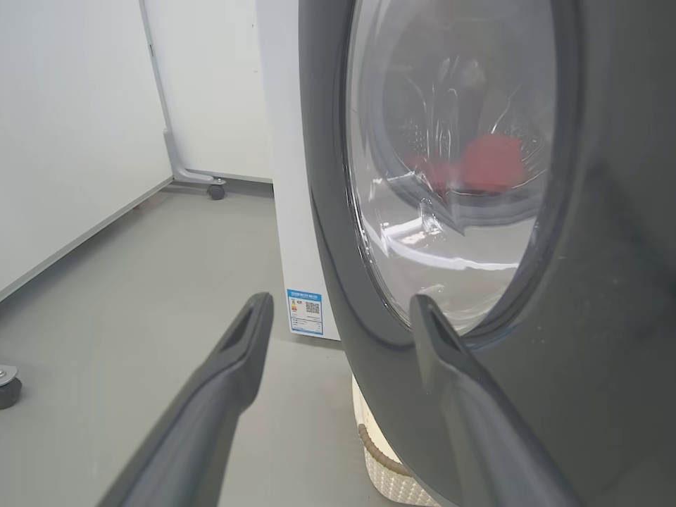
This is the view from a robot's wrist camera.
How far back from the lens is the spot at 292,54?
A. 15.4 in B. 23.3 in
A.
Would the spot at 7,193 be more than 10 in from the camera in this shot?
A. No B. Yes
B.
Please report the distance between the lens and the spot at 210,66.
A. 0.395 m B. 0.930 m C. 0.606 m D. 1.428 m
B.
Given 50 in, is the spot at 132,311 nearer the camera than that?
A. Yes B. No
A.
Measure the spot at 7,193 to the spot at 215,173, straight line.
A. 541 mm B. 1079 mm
A.
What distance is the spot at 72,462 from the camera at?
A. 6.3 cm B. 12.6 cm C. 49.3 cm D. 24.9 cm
C.
